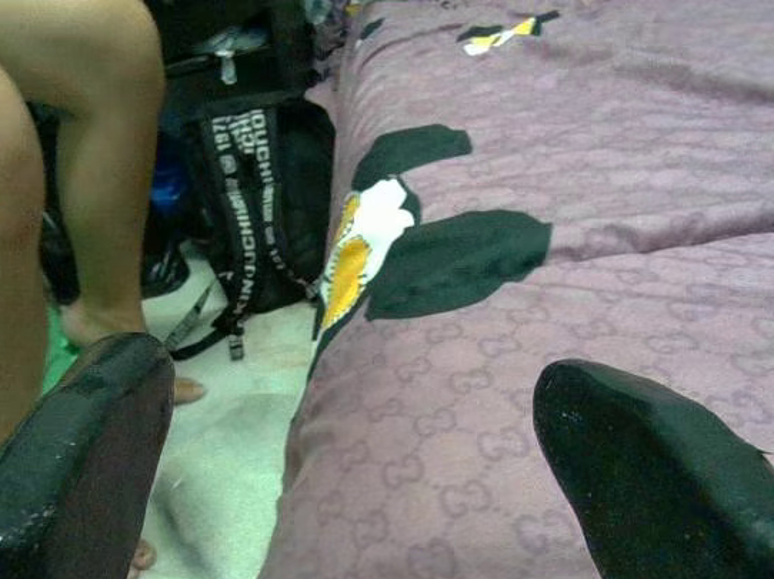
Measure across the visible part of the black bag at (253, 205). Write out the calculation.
Actual span ≈ 44.0 cm
Opposite edges: (240, 357), (264, 94)
Span in pixels = √((264 - 240)² + (357 - 94)²) = 264 px
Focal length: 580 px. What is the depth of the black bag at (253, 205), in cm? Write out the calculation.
Distance from the camera = focal length · actual span / span in pixels = 580 · 44.0 / 264 = 96.7 cm
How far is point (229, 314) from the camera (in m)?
1.022
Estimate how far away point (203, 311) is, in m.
1.062
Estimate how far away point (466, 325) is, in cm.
23.7
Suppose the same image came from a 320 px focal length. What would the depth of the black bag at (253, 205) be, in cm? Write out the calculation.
Distance from the camera = focal length · actual span / span in pixels = 320 · 44.0 / 264 = 53.3 cm
